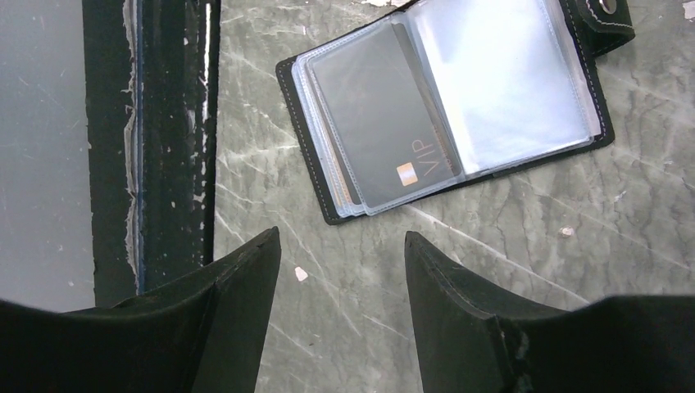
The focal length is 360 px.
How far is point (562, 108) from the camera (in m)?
0.165
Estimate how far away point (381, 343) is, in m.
0.227
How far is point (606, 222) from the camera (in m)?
0.177
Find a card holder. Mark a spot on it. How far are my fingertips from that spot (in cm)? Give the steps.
Where the fingertips would meet: pixel (340, 239), depth ~ 14.9 cm
Card holder: pixel (447, 97), depth ~ 18.5 cm
Ahead = object depth - fingertip depth = 18.5 - 14.9 = 3.6 cm
Right of the fingertips ~ 5.5 cm
Down from the fingertips ~ -6.9 cm
Distance = sqrt(ahead**2 + right**2 + down**2) = sqrt(3.6**2 + 5.5**2 + (-6.9)**2) = 9.5 cm
